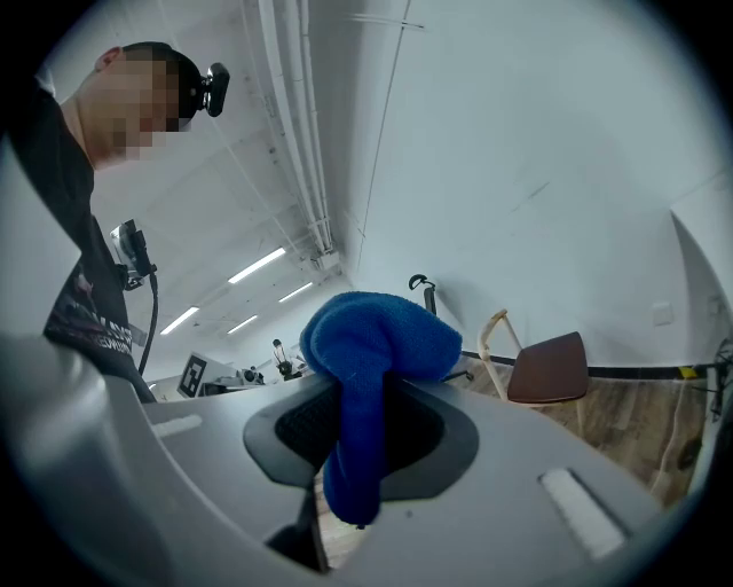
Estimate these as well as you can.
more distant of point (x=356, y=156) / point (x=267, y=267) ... point (x=267, y=267)
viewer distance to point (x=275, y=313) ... 5.68 metres
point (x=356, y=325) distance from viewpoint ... 0.10 metres
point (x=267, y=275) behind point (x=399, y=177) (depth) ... 3.09 metres
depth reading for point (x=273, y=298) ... 5.25 metres
